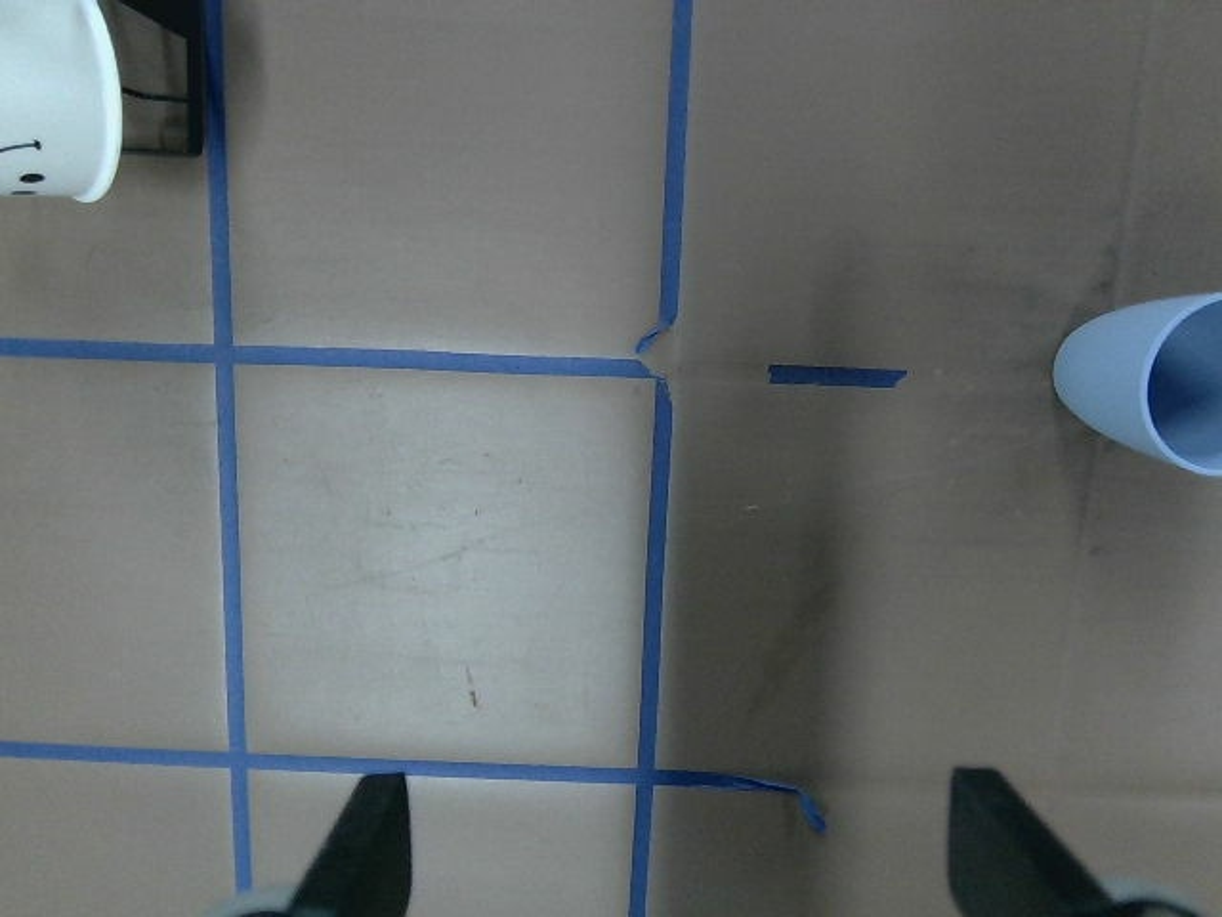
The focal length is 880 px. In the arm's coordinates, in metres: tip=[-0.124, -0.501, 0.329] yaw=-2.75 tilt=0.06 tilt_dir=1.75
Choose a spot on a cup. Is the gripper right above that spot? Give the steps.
Cup: at (1138, 371)
Spot straight below the gripper: (647, 464)
Gap right in the picture ≈ 0.210 m
Gap up in the picture ≈ 0.056 m
Picture right, in the arm's axes = (cos(yaw), sin(yaw)) = (cos(-2.75), sin(-2.75)) = (-0.924, -0.382)
Picture up, in the arm's axes = (-sin(yaw), cos(yaw)) = (0.382, -0.924)
Move = gap right · picture right + gap up · picture up = 0.210 · (-0.924, -0.382) + 0.056 · (0.382, -0.924) = (-0.173, -0.132) m
Target = tip + move = (-0.124, -0.501) + (-0.173, -0.132) = (-0.297, -0.633) m
Length of the move = √((-0.173)² + (-0.132)²) = 0.218 m
Lined up (within 0.02 m)? 0.218 ≥ 0.02, so no
